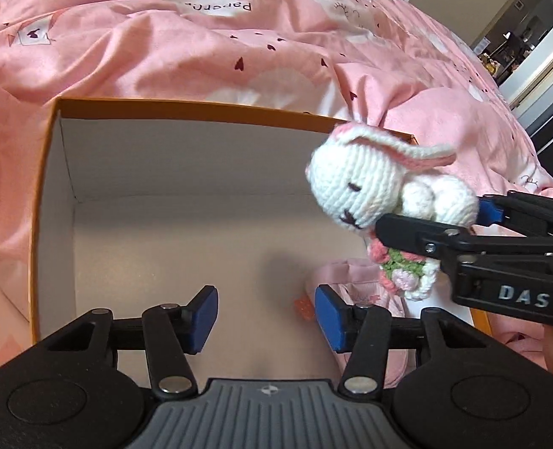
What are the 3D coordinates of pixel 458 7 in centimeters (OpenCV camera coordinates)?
(127.5, -148.6, 153.1)

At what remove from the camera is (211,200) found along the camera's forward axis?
0.29 m

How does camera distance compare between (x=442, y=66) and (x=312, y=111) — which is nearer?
(x=312, y=111)

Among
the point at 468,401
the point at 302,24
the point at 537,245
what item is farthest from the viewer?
the point at 302,24

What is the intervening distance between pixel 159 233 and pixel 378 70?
361 millimetres

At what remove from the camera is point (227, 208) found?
11.43 inches

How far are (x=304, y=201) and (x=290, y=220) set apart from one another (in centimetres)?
3.2

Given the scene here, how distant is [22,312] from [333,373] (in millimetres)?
262

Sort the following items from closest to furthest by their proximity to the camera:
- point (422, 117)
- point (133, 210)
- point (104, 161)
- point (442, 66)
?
point (104, 161)
point (133, 210)
point (422, 117)
point (442, 66)

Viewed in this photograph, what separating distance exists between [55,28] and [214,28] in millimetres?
244

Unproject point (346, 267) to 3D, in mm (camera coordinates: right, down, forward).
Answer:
(61, 37, 271)

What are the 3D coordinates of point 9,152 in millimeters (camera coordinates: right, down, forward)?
(-218, -58, 186)

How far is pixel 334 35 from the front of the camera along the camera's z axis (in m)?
0.54

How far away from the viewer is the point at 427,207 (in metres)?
0.15

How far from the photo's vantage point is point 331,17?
559mm

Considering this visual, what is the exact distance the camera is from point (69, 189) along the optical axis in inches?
7.87

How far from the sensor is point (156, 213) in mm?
258

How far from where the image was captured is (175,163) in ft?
0.76

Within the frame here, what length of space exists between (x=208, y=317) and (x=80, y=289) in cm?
14.7

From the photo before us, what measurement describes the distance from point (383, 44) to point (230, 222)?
2.116 ft

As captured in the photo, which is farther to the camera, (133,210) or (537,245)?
(133,210)

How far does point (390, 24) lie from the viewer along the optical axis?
721 mm

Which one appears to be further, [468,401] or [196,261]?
[196,261]
